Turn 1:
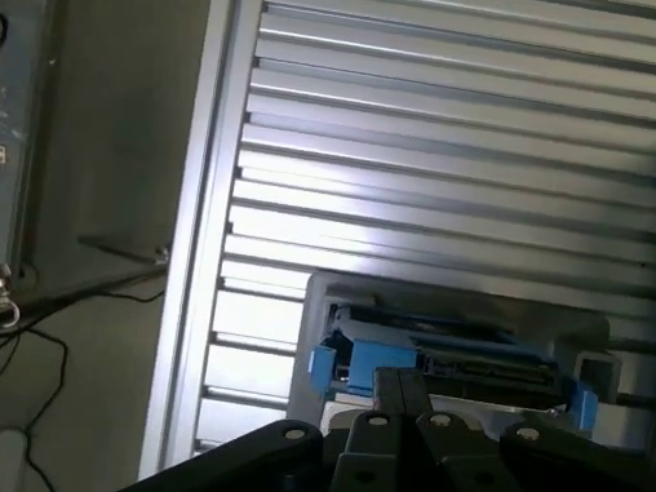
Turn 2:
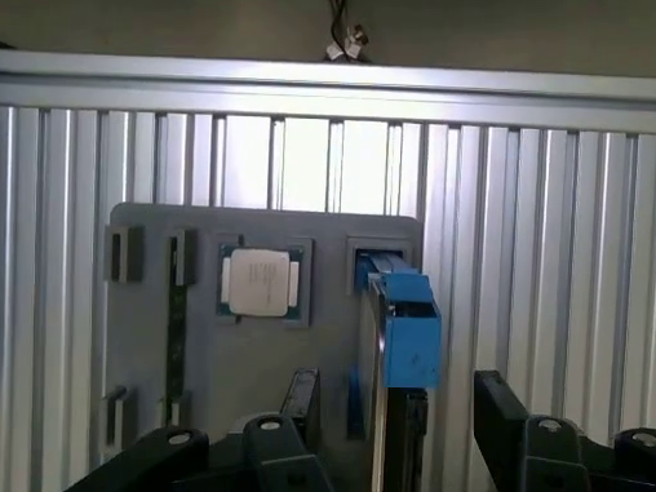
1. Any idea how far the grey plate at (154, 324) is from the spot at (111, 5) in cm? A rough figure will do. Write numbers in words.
One hundred eight centimetres.
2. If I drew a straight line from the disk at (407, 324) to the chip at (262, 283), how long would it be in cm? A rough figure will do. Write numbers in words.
Sixteen centimetres.
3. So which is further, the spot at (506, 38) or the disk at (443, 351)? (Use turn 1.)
The spot at (506, 38).
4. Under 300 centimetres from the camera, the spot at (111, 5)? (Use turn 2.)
Yes.
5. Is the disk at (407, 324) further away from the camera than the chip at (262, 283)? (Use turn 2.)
No.
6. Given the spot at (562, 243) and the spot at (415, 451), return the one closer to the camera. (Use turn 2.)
The spot at (415, 451).
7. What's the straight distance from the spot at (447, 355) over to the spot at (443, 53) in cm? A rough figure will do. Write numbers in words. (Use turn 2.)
Ninety-four centimetres.
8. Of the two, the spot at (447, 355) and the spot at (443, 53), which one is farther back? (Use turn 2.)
The spot at (443, 53).
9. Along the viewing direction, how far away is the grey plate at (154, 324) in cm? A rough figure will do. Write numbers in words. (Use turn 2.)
Thirty-five centimetres.
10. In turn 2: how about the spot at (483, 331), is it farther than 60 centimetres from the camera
No.
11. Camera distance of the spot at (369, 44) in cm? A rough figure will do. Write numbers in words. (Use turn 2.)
One hundred twelve centimetres.
